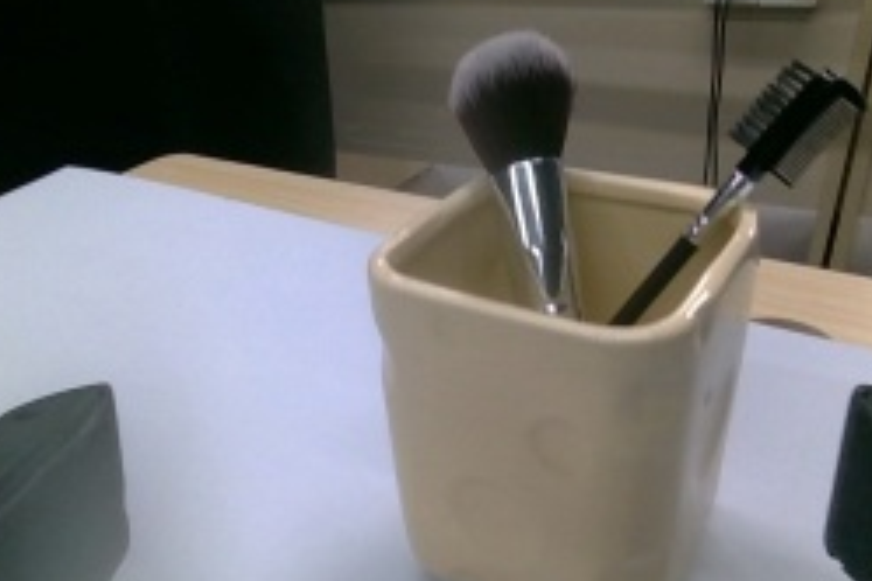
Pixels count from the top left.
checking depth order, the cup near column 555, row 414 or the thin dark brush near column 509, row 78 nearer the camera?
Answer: The cup.
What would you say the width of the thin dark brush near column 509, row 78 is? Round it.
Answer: 3 cm or so.
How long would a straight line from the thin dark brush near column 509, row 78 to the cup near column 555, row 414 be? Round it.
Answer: Roughly 10 cm in a straight line.
